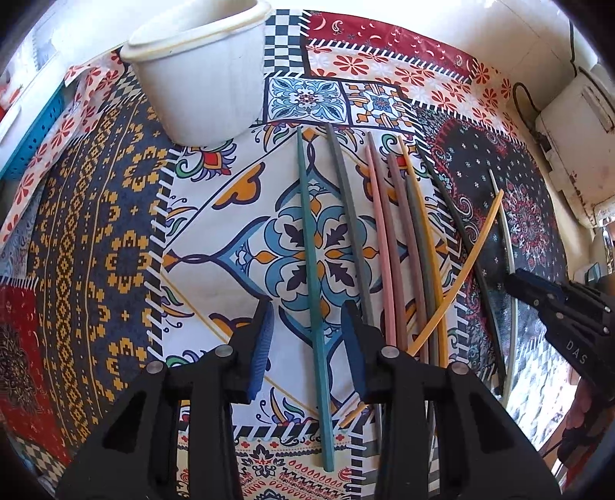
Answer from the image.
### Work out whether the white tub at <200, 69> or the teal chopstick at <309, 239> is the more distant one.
the teal chopstick

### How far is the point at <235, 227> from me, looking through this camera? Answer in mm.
about 162 mm

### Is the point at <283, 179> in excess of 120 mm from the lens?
yes

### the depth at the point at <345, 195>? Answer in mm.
about 171 mm

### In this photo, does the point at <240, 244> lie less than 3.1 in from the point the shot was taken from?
no

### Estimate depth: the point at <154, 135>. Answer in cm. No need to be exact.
about 18 cm

